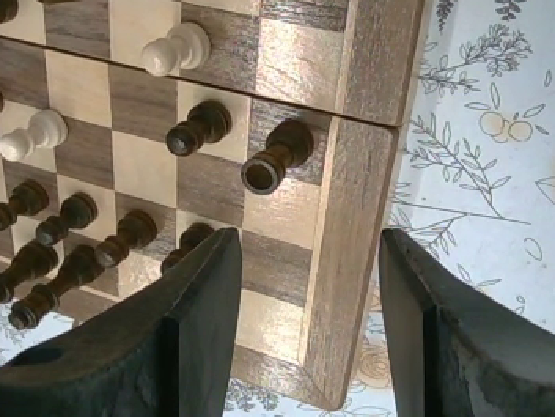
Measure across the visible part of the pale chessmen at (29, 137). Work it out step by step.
True size ~ 2.9 cm
Edge pixels: (0, 153), (63, 121)
Size in pixels = sqrt((63 - 0)**2 + (153 - 121)**2) = 71 px
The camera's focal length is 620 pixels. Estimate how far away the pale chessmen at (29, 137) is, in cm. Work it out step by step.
Depth = focal length * true size / size in pixels = 620 * 2.9 / 71 = 25.3 cm
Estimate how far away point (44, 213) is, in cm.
28.9
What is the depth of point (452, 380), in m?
0.08
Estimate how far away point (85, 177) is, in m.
0.27
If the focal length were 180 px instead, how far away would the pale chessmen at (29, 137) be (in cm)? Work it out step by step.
Depth = focal length * true size / size in pixels = 180 * 2.9 / 71 = 7.4 cm
